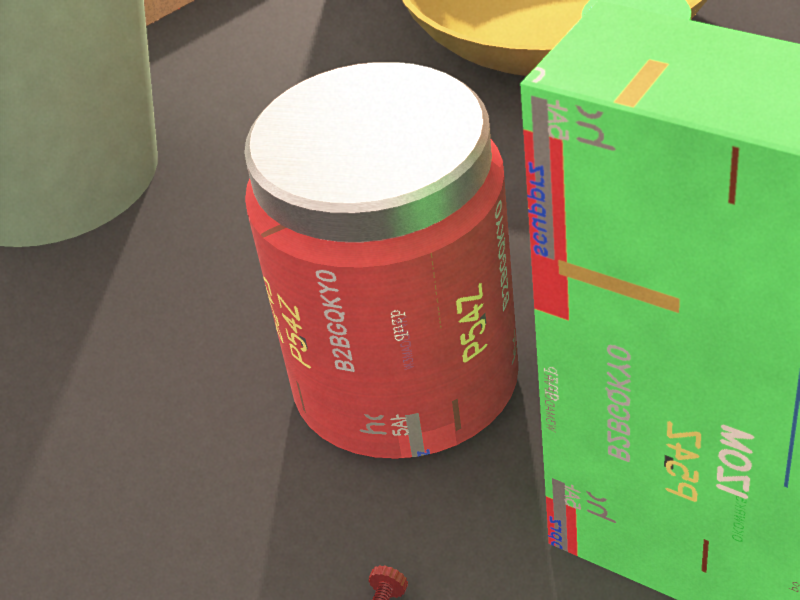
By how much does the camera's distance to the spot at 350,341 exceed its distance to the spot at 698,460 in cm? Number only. 5.8
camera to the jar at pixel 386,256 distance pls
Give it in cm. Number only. 38.4
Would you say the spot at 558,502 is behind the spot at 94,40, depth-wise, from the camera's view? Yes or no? No
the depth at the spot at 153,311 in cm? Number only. 52.0
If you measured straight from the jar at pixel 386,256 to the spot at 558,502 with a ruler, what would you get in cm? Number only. 9.2
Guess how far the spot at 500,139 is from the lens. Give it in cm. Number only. 57.6
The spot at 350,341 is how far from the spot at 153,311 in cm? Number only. 14.0
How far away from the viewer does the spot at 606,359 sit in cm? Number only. 34.4
